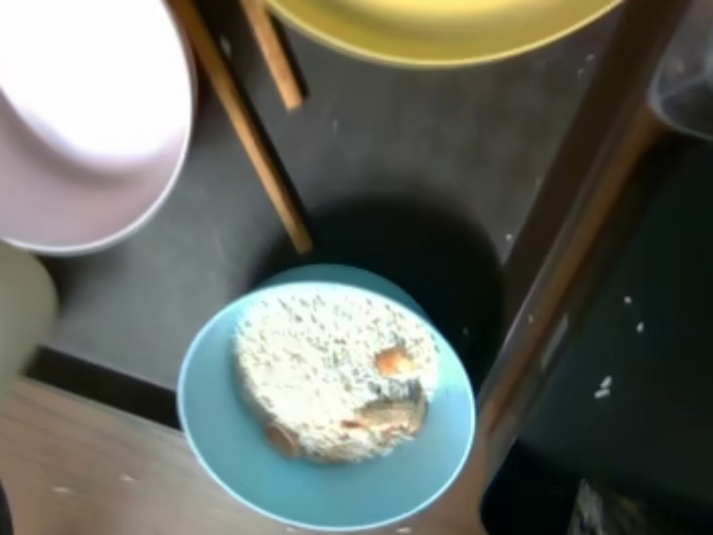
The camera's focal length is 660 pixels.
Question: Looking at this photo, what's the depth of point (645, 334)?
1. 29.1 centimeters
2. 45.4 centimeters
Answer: 1

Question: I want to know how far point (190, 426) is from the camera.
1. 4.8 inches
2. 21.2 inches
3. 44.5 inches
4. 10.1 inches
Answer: 4

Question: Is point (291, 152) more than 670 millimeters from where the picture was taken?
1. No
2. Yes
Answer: 1

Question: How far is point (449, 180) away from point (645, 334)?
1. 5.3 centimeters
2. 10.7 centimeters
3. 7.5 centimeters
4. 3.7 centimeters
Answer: 2

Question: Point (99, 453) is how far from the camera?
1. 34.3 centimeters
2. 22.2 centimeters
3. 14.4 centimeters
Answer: 1

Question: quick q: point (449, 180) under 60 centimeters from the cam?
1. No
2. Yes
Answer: 2

